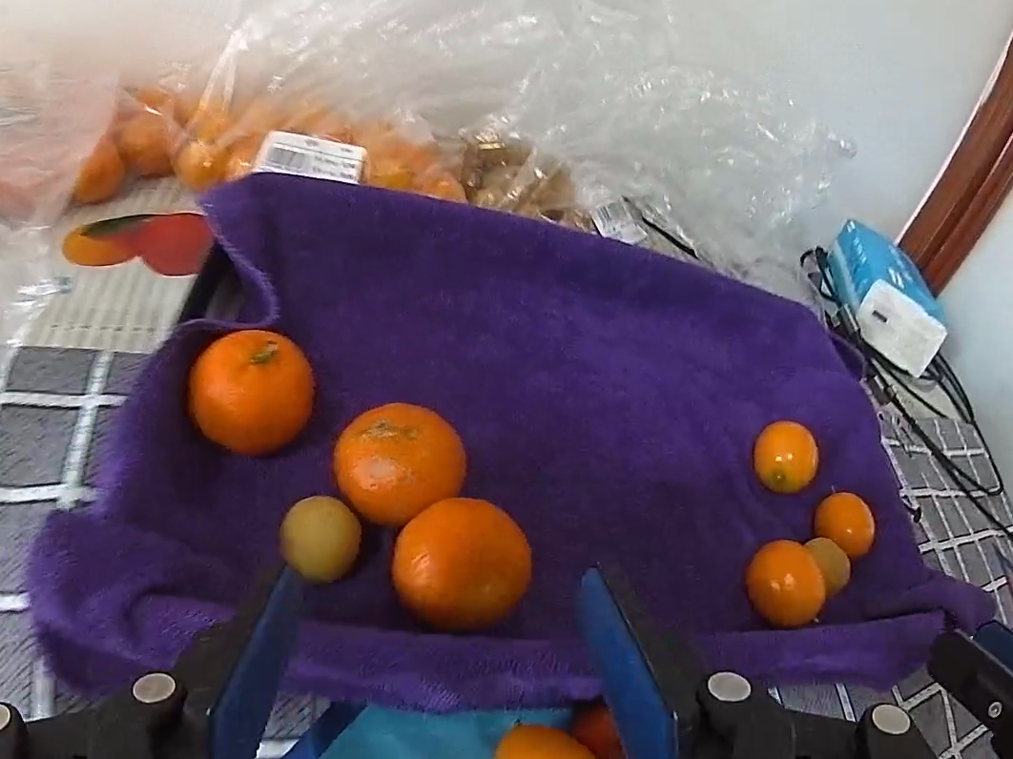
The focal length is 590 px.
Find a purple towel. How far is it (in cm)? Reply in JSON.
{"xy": [606, 382], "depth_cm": 26.0}
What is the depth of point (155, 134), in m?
0.28
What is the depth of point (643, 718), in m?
0.07
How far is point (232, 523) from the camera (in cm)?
17.3
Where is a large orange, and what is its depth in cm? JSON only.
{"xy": [463, 559], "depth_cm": 15.6}
